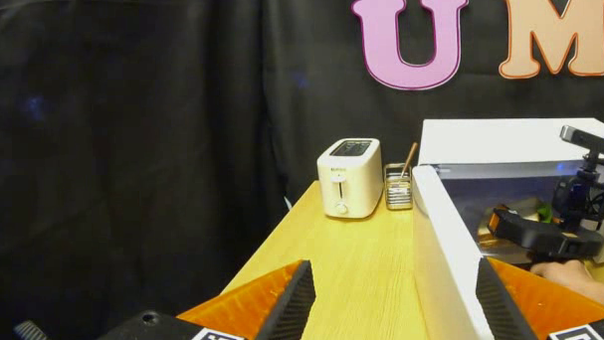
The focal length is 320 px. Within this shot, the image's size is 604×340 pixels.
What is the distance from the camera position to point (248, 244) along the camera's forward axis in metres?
0.930

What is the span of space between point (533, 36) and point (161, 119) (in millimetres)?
936

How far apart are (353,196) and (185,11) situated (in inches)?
24.88

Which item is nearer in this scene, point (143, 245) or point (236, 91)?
point (143, 245)

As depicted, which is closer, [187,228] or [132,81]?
[132,81]

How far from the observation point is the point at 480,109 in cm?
74.8

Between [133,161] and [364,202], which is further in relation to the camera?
[364,202]

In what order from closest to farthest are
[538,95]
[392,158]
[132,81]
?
[132,81] < [538,95] < [392,158]

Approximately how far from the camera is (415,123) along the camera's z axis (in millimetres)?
847

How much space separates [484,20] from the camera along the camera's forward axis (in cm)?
63.1

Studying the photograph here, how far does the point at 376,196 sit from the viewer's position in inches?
30.51

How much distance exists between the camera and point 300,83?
0.930m

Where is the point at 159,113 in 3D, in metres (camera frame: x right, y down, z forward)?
(-0.316, -0.121, 0.636)

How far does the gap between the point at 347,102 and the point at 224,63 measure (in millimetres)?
378

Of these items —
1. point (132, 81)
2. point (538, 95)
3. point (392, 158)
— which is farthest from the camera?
point (392, 158)

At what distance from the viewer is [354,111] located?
0.908m

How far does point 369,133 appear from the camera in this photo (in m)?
0.919

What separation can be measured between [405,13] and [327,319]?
0.822 metres

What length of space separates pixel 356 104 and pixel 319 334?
0.699 metres

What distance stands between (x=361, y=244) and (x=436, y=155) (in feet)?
0.980

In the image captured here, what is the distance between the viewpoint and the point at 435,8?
0.670 meters

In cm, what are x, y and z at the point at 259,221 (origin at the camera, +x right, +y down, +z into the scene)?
(-14.0, 18.3, 99.1)

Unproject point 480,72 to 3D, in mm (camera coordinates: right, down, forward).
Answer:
(460, -290, 701)
